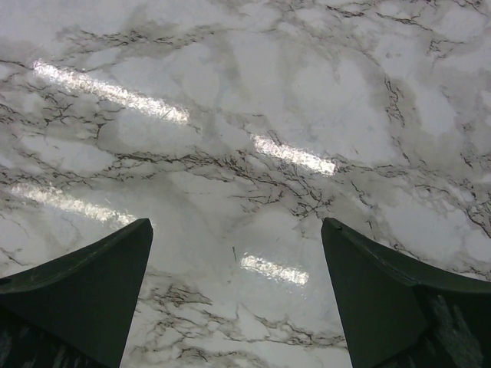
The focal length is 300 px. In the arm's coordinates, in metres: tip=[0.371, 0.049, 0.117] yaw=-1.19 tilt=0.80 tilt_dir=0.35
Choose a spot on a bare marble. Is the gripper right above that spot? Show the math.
Bare marble: pixel (232, 122)
Spot straight below the gripper: (236, 200)
Offset right in the image: about -0.002 m
Offset up in the image: about 0.063 m
Image right, in the arm's axes = (cos(yaw), sin(yaw)) = (cos(-1.19), sin(-1.19)) = (0.372, -0.928)
Image up, in the arm's axes = (-sin(yaw), cos(yaw)) = (0.928, 0.372)
Move = offset right * image right + offset up * image up = -0.002 * (0.372, -0.928) + 0.063 * (0.928, 0.372) = (0.058, 0.025) m
Target = tip + move = (0.371, 0.049) + (0.058, 0.025) = (0.429, 0.074) m
Length of the move = sqrt(0.058^2 + 0.025^2) = 0.063 m
Lined up (within 0.02 m)? 0.063 >= 0.02, so no
